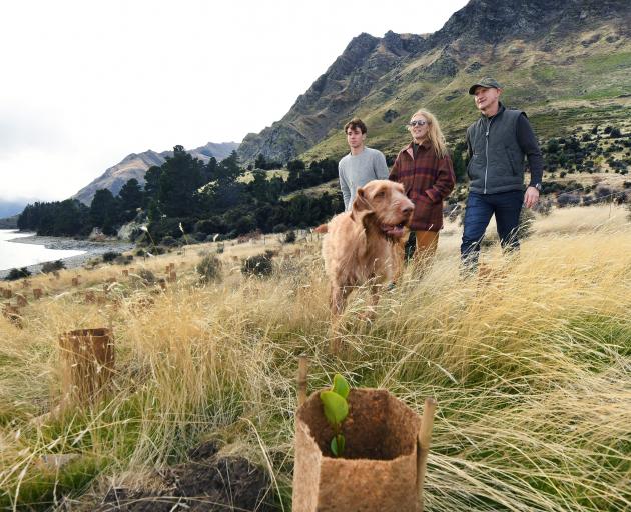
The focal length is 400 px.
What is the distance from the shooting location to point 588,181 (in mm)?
25062

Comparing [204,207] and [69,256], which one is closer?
[69,256]

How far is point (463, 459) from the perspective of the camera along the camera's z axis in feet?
5.48

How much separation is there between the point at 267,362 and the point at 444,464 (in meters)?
1.34

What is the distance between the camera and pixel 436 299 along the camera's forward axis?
3107 mm

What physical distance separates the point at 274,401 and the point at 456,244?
10.9m

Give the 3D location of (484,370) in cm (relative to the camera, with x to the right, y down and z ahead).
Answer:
(104, 71, 243)

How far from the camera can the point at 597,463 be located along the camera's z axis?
1578 mm

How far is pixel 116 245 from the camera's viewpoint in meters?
45.2

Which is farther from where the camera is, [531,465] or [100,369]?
[100,369]

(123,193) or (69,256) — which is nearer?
(69,256)

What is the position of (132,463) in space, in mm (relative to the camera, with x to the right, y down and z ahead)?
(-855, 972, 1850)

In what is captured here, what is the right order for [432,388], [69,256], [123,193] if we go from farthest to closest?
[123,193]
[69,256]
[432,388]

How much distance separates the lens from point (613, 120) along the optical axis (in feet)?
166

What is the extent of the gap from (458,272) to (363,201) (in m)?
1.32

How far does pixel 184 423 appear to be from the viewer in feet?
7.06

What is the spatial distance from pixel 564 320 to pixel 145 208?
58.7 meters

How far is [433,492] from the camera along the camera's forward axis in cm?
160

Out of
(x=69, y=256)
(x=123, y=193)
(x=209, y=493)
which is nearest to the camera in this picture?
(x=209, y=493)

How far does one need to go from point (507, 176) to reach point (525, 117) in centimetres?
63

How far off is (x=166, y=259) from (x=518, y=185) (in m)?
19.1

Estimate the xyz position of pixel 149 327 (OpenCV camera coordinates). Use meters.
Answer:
(-1.24, 0.54, 2.96)

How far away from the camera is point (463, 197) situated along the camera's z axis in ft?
86.4
